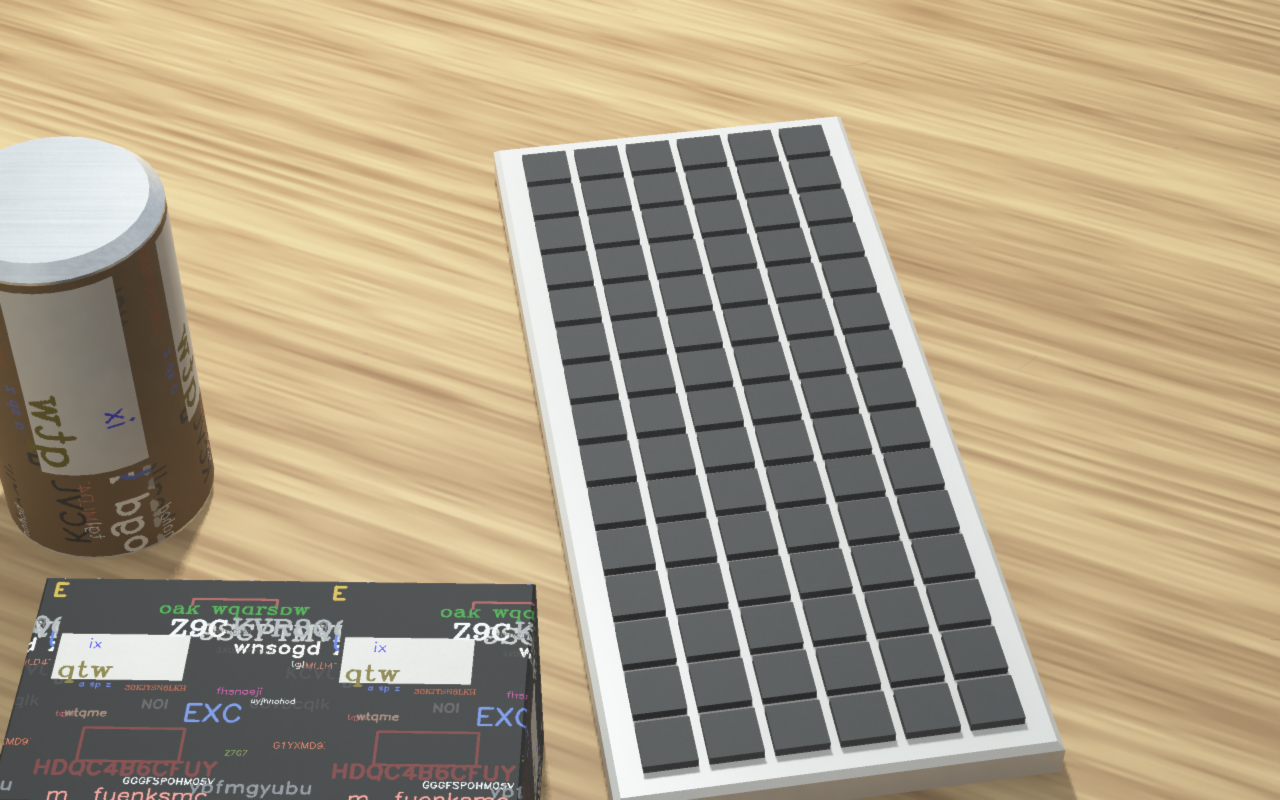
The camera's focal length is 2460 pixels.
Find the distance between the can near (95, 354) and the camera. [cm] Just the number.
71.4
What is the direct line distance between the can near (95, 354) and the keyboard near (759, 478) (cm)? Just the number.
20.8
At what distance from the camera does point (281, 323) appear (cm)? Just the number.
85.5
Where along the depth axis is the keyboard near (759, 478), counting from the camera (cm)? Just the number.
77.6
From where this photo was taken, how far away is point (712, 75) (cm)? Just the number.
95.8
Is it the case that point (407, 150) is closer to the camera than point (145, 563)? (Y/N)
N.
Point (614, 514): less than 30 centimetres from camera? (Y/N)
N.
Need depth of point (862, 606) from the camera. [cm] Just the number.
74.1
